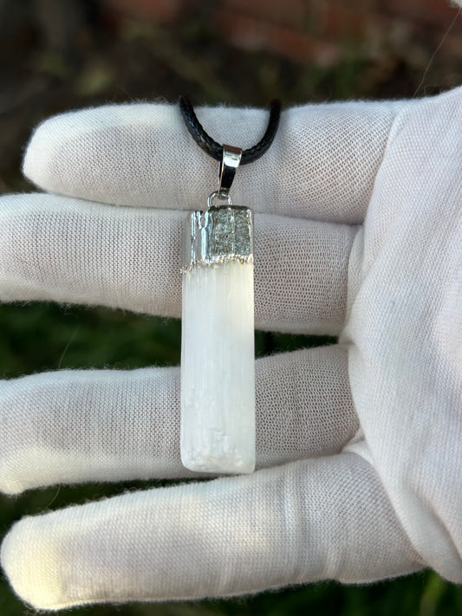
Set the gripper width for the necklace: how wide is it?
The necklace: about 12 millimeters.
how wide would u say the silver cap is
Probably around 13 millimeters.
